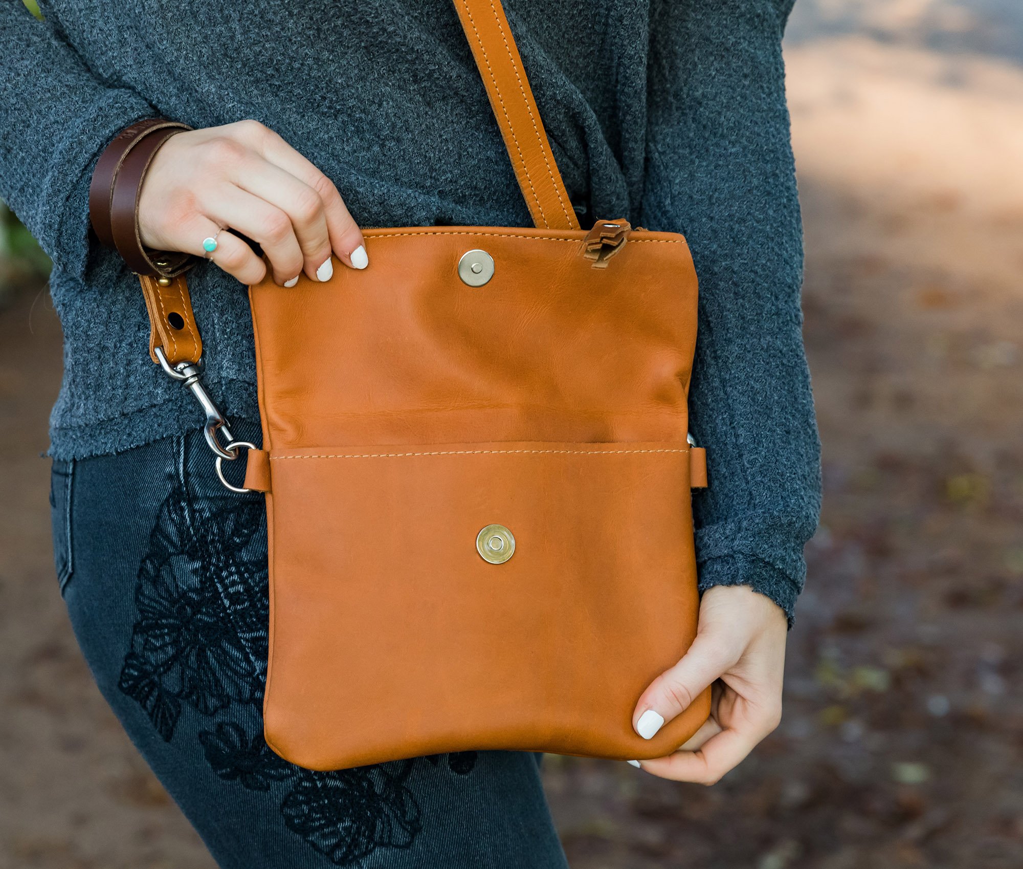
how far is it the brown leather bracelet at (130, 210) to the front pocket of bag at (467, 614)
Use centimetres. Return JSON.
=> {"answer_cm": 24.0}
Q: distance between the spot at pixel (712, 728) and the silver swivel clasp at (205, 402) in centimetres? Return JSON.
=> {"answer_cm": 29.9}
Report the depth value at the spot at pixel (783, 326). Use centimetres. Return JSON.
=> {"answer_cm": 76.2}
What distance separates the spot at pixel (220, 172) from the spot at pixel (740, 208) in centimetres? Return JSON.
=> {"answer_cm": 27.8}
Estimate the camera's range to the silver swivel clasp. Use centimetres. Return JSON.
=> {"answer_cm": 69.1}
Could you estimate how far the front pocket of bag at (467, 614) is from the camera in centimetres? Return JSON.
=> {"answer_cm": 68.7}
Estimate the camera's range to the brown leather bracelet at (130, 210). Use centimetres. Return JSON.
=> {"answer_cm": 66.3}
